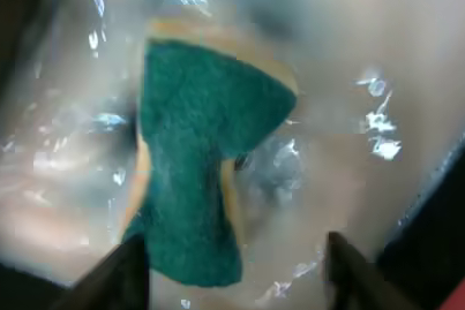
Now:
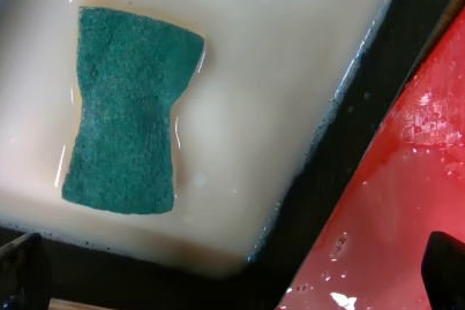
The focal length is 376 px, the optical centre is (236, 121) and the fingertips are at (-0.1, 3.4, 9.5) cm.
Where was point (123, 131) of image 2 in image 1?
[184, 191]
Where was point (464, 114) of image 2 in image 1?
out of view
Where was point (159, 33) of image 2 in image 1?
[243, 81]
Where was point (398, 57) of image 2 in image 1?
out of view
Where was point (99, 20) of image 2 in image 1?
[171, 60]
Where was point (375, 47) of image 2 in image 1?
out of view
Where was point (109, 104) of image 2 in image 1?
[171, 157]
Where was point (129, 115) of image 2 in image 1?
[192, 175]
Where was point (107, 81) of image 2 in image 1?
[171, 130]
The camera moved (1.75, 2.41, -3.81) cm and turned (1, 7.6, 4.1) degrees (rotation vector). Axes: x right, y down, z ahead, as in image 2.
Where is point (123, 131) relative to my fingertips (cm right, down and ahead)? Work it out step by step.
In image 1: (184, 191)
Lens distortion: small
Corrected for the turn = (184, 191) rotated by (-1, -7.6, -4.1) degrees = (137, 205)
Shift in y = 205 - 131 = 74 px
Pixels from centre = 205 - 121 = 84 px
Depth = (focal length * move down - pixels from centre * move ahead) / shift = (376 * 2.41 - 84 * (-3.81)) / 74 = (906.16 - (-320.04)) / 74 = 1226.2 / 74 = 16.6 cm
Right of the camera = (x - centre x) * depth / focal length = (123 - 236) * 16.6 / 376 = -5.0 cm
Down from the camera = (y - centre y) * depth / focal length = (131 - 121) * 16.6 / 376 = 0.4 cm
Offset = (right, down, depth) - fingertips = (-5.0, 0.4, 16.6) - (-0.1, 3.4, 9.5) = (-4.9, -3.0, 7.1) cm
Between the fingers? no
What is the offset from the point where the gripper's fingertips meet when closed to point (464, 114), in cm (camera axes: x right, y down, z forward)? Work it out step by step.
In image 1: out of view, so can't triangulate
Estimated depth ~ 24.6 cm
Right of the camera ~ 15.1 cm
Down from the camera ~ -0.4 cm
Offset = (right, down, depth) - fingertips = (15.1, -0.4, 24.6) - (-0.1, 3.4, 9.5) = (15.2, -3.8, 15.1) cm
Between the fingers? no
